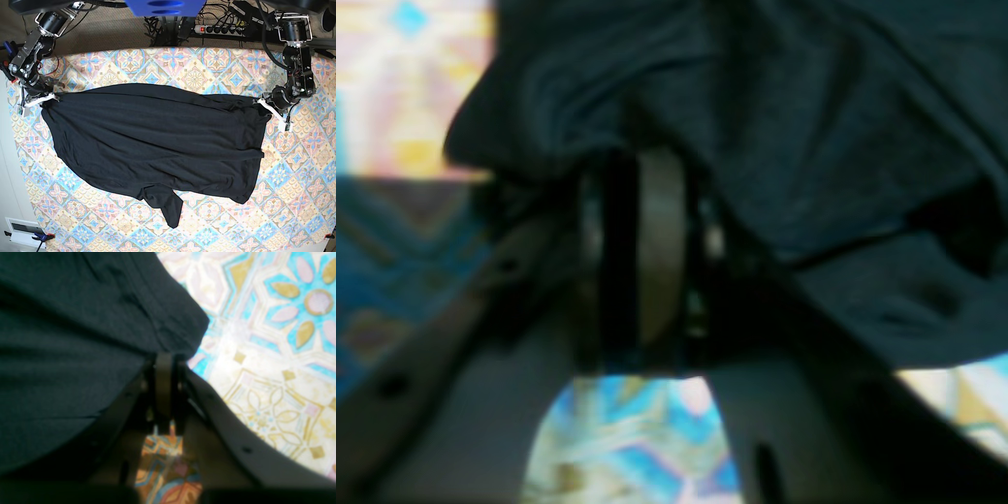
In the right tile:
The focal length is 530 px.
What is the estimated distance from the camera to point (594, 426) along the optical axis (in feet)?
0.423

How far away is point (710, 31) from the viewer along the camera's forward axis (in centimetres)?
11.4

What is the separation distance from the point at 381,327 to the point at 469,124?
47 mm

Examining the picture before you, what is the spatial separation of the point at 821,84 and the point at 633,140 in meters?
0.048

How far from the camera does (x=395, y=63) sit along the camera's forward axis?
0.101 meters

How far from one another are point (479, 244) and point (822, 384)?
3.03 inches

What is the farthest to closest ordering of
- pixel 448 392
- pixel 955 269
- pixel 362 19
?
pixel 955 269, pixel 362 19, pixel 448 392

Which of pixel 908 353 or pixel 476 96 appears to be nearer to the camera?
pixel 476 96

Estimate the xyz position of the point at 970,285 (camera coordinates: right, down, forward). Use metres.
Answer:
(0.080, 0.009, 0.147)

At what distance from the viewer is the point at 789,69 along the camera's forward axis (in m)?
0.120

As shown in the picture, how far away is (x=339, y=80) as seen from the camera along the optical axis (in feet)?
0.325

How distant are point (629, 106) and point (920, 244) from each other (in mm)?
85

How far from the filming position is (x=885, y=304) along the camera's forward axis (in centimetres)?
14.0

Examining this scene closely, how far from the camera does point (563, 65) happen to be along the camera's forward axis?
0.103 metres

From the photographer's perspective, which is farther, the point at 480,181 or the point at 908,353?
the point at 908,353

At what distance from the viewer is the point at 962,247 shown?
0.148 m

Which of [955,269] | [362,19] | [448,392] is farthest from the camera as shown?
[955,269]

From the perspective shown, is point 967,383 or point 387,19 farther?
point 967,383

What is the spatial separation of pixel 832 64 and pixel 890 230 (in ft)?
0.150

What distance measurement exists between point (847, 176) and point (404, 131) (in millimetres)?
101

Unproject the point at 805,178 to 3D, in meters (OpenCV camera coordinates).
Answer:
(0.032, -0.018, 0.126)

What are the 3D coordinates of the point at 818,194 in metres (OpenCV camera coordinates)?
(0.035, -0.014, 0.128)

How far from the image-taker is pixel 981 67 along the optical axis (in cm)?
14.0
